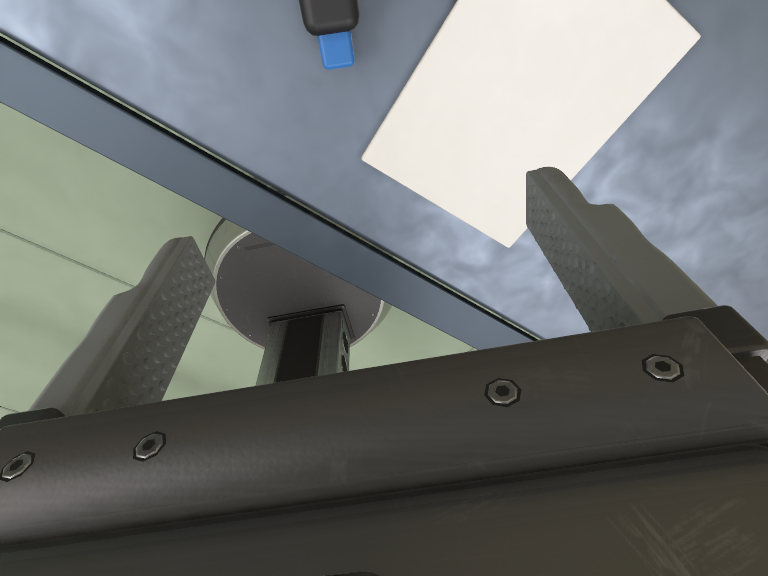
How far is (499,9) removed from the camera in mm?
412

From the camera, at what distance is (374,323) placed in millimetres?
1323

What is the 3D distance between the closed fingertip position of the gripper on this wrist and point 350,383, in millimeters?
92

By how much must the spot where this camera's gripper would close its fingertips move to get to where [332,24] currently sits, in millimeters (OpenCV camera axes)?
(-36, -206, 230)

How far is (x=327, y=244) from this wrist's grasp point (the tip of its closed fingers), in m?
0.40

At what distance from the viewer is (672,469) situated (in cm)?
4.7

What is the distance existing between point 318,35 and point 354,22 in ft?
0.11

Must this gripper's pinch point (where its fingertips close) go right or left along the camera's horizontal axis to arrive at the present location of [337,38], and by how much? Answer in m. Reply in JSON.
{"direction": "left", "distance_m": 0.033}

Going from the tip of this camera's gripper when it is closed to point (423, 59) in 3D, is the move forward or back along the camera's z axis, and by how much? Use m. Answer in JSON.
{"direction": "forward", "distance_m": 0.283}

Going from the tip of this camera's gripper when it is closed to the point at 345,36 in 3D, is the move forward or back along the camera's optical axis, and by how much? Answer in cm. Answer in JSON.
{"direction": "forward", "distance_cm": 24.1}

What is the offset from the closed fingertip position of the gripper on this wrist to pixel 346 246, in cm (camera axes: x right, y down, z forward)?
(-3.8, -3.2, 39.9)

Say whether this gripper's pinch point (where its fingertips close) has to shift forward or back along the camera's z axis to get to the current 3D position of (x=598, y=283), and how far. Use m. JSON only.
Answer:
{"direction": "back", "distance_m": 0.053}

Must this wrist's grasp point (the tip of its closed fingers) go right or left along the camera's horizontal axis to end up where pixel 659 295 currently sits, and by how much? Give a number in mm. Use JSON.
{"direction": "right", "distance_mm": 61}

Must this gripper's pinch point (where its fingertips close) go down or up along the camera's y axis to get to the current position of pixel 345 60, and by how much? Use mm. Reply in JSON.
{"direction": "up", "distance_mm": 186}

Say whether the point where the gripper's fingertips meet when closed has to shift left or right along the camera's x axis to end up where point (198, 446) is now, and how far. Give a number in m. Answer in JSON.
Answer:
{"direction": "left", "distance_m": 0.018}

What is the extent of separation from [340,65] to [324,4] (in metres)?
0.05

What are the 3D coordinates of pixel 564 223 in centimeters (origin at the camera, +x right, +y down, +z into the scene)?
(4.6, -1.6, 11.4)

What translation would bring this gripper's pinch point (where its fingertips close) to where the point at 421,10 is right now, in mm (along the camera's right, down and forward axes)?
(43, -239, 264)

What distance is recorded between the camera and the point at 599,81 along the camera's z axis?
0.45 m
